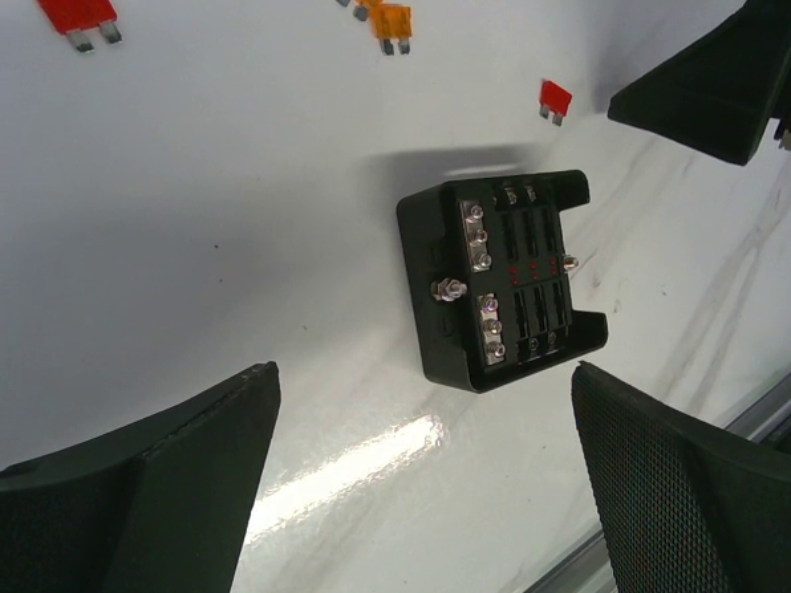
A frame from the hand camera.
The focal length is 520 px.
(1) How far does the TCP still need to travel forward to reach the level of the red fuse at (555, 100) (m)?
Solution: Roughly 0.179 m ahead of the tips.
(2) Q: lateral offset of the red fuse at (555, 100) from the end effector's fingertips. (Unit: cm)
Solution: For the red fuse at (555, 100): 7.6 cm to the right.
